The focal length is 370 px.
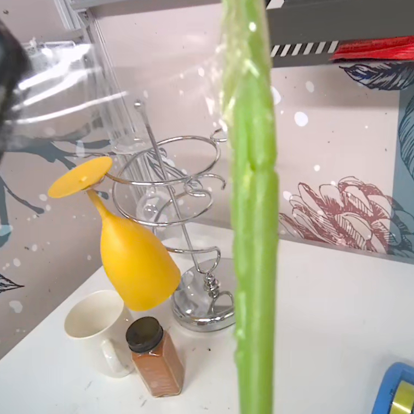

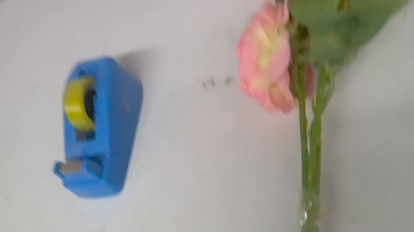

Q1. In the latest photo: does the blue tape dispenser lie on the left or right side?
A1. left

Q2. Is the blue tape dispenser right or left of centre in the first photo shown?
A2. right

